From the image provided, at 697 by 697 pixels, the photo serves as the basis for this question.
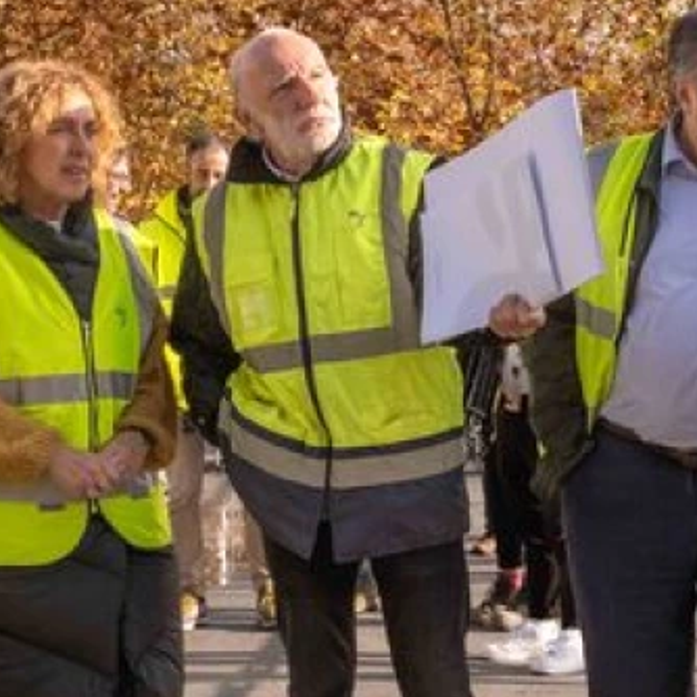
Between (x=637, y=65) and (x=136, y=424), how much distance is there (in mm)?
22149

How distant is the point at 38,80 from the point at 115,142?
0.22m

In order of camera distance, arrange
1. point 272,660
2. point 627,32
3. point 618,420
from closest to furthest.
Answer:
point 618,420 → point 272,660 → point 627,32

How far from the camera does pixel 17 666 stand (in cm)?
484

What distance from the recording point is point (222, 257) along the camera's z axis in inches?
192

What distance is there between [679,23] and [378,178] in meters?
0.62

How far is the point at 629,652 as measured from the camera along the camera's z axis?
482cm

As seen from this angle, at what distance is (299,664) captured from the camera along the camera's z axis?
16.2ft

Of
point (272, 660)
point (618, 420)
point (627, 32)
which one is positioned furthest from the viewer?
point (627, 32)

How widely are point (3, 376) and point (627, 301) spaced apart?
1.14 metres

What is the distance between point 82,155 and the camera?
483 centimetres

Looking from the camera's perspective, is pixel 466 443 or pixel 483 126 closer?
pixel 466 443

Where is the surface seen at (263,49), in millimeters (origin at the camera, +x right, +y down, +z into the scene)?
(-152, -542, 4773)

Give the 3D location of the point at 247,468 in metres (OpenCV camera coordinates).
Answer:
(-0.19, 0.23, 4.94)

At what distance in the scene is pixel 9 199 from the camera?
485 centimetres

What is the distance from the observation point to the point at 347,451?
4763mm

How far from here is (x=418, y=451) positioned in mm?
4788

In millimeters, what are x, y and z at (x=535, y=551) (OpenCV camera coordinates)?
(624, 680, 8722)

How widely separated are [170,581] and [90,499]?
0.27m

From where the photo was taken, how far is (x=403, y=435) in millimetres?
4783

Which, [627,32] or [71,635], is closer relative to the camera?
[71,635]

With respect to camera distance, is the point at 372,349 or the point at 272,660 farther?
the point at 272,660

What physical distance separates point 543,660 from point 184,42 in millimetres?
20800
